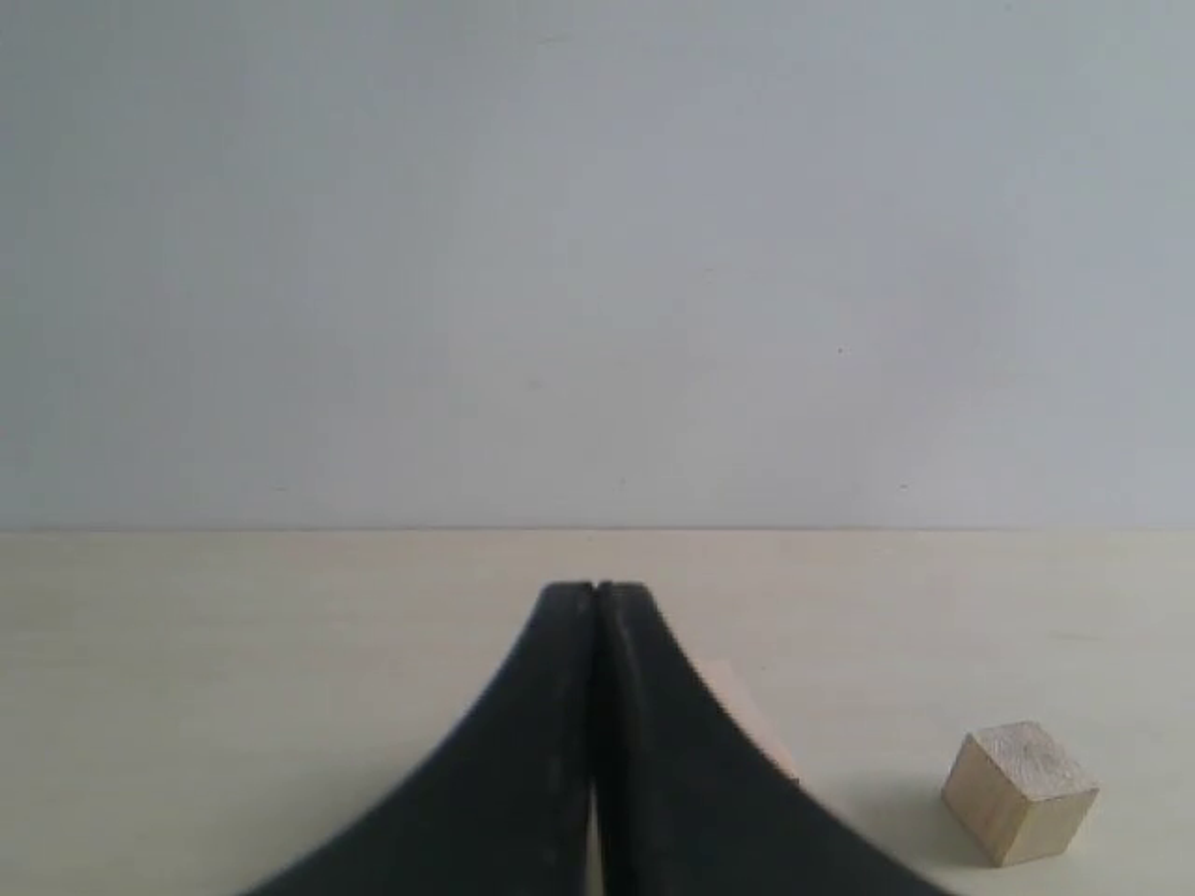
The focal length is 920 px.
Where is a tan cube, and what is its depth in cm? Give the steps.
Location: (1014, 788)
Edges: (973, 835), (1062, 746)
Apparent span = √((1062 - 973)² + (835 - 746)²) = 126 px
Actual span ≈ 6.7 cm
Depth = focal length · actual span / apparent span = 920 · 6.7 / 126 = 48.9 cm
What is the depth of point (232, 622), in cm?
57.2
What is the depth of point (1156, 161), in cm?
62.7
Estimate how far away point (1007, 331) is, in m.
0.681
